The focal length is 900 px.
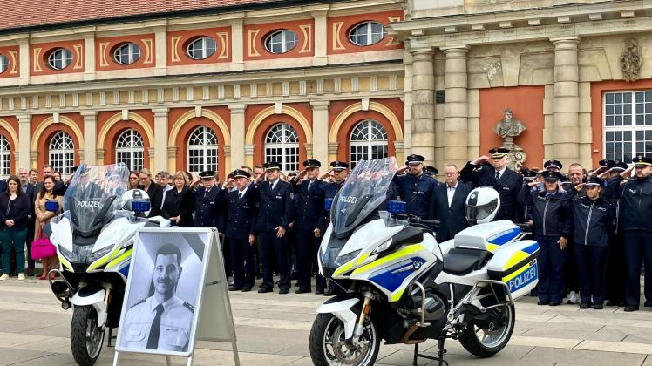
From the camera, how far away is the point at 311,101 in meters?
28.4

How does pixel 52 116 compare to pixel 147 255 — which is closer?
pixel 147 255

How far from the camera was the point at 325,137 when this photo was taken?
28.2 m

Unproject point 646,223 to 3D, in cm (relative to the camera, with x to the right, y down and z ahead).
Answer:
(436, 55, 1223)

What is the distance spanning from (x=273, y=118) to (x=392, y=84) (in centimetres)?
446

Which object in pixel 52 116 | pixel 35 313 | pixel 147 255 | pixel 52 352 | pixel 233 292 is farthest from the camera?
pixel 52 116

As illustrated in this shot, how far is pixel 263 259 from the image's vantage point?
1514cm

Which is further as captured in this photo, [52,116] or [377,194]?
[52,116]

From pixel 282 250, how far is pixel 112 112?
60.2 feet

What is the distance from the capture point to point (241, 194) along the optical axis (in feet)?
50.0

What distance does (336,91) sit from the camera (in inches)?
1101

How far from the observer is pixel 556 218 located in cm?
1306

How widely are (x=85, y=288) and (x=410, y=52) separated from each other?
58.3 ft

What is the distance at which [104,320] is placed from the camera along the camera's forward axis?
8500 millimetres

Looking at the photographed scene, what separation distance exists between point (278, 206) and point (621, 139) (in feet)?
39.6

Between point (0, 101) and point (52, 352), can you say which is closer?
point (52, 352)

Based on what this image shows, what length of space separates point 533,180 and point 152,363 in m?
7.80

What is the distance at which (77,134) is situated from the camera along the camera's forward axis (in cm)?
3241

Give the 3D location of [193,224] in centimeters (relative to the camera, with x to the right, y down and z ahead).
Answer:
(-239, 75, 1623)

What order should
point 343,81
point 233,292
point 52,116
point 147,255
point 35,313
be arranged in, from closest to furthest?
point 147,255 → point 35,313 → point 233,292 → point 343,81 → point 52,116

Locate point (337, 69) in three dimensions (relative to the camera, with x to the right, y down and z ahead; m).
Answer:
(0.36, -3.50, 27.62)

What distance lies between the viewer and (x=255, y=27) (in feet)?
96.3

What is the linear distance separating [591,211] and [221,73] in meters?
18.8
